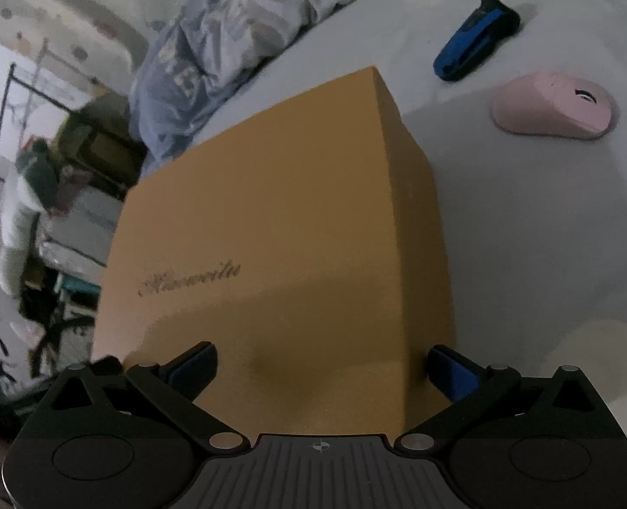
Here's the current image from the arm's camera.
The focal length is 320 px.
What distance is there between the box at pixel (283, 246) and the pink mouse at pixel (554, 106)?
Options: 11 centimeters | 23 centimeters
23 centimeters
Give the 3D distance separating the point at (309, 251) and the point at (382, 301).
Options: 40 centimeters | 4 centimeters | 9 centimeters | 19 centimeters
4 centimeters
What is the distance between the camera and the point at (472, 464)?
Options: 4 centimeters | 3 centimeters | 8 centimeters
4 centimeters
